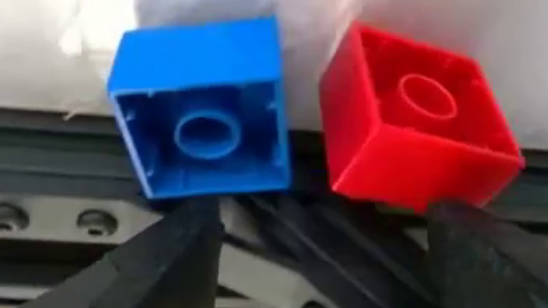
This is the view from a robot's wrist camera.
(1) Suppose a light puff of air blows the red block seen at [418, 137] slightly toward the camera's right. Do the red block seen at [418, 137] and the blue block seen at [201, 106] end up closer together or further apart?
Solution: Further apart.
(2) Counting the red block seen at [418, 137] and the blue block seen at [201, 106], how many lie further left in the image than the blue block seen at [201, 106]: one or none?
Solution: None.
